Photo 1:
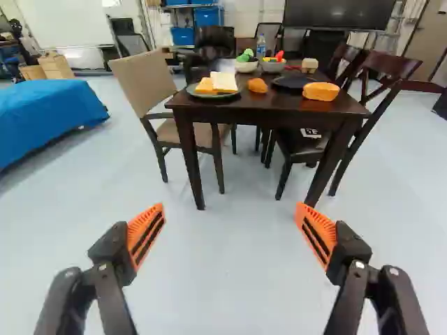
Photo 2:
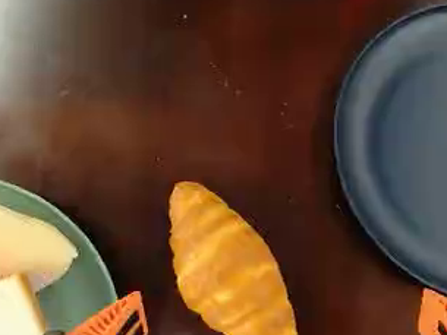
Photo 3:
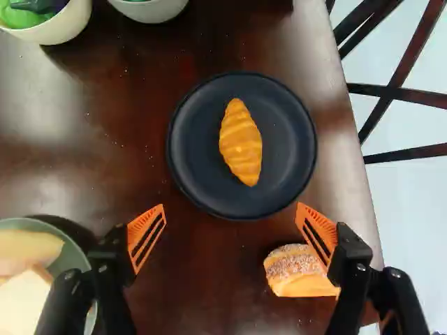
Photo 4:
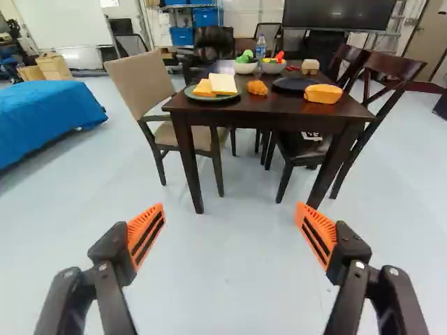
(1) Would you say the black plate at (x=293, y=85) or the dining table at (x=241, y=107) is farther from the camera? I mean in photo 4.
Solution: the black plate
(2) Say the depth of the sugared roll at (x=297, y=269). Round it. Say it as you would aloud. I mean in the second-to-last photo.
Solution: twenty-four centimetres
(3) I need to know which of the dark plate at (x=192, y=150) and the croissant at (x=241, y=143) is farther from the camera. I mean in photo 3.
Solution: the dark plate
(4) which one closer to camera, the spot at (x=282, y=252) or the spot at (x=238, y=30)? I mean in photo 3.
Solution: the spot at (x=282, y=252)
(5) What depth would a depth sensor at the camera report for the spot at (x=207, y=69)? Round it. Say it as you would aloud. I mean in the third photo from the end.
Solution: thirty-two centimetres
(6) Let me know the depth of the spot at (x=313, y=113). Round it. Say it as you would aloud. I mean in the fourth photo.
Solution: sixty centimetres
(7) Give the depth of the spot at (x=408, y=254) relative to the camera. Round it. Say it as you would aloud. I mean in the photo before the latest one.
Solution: one hundred four centimetres
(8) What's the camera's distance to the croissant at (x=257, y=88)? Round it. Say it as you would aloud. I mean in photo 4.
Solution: seventy-four centimetres
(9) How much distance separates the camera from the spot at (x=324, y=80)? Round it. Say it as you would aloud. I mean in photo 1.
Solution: ninety-four centimetres
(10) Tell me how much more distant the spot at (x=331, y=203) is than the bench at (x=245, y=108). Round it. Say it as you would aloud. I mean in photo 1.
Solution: fifty-one centimetres
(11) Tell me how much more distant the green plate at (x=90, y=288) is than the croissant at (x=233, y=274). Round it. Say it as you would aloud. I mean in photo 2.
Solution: four centimetres
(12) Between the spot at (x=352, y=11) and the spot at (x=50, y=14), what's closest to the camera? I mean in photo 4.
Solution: the spot at (x=352, y=11)
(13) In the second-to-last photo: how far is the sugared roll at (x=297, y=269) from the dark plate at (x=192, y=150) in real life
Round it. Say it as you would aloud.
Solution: twenty-five centimetres
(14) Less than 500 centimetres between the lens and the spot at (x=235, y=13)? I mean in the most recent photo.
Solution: yep
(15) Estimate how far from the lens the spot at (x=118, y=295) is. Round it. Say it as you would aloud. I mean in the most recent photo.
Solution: nine centimetres
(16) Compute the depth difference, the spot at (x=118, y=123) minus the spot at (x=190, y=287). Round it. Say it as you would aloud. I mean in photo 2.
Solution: eight centimetres
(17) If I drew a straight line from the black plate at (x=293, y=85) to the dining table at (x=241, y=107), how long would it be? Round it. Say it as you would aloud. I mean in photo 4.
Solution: forty-one centimetres
